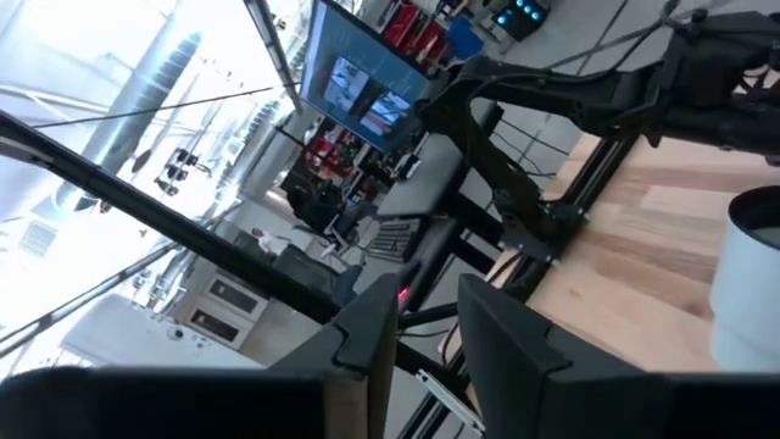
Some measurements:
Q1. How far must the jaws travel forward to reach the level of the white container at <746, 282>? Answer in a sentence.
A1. Depth-wise, along the approach, the white container at <746, 282> lies in front of the fingers by 6.8 inches.

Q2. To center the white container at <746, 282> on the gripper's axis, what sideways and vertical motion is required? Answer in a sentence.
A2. The in-plane displacement from the gripper axis to the white container at <746, 282> amounts to 10.4 inches to the right and 3.8 inches down.

